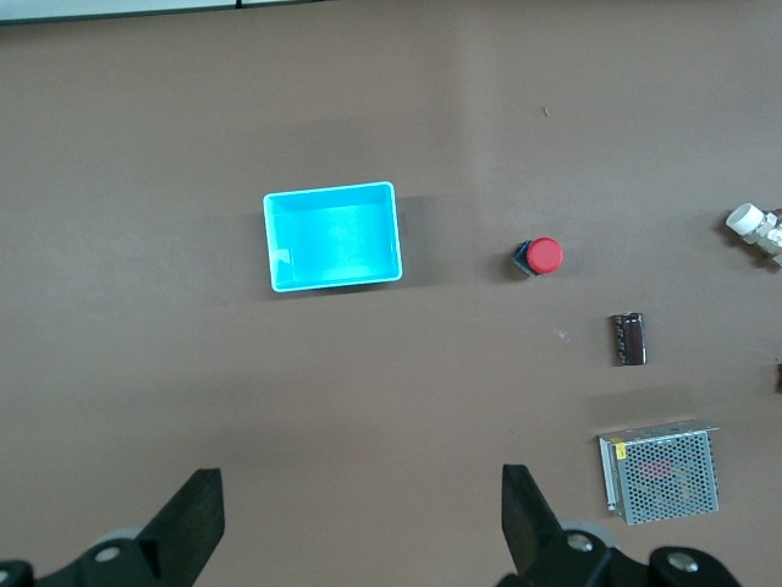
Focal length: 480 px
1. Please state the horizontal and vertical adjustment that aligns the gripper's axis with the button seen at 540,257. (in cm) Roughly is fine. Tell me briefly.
Move 17 cm to the right and 8 cm up.
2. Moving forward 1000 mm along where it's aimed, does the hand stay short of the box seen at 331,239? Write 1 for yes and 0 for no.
0
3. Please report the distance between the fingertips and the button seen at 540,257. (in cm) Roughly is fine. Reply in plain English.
Straight-line range from the fingertips to the button seen at 540,257: 40 cm.
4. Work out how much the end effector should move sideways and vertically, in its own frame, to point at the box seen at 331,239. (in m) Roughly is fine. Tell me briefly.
Shift 0.07 m to the left and 0.10 m up.
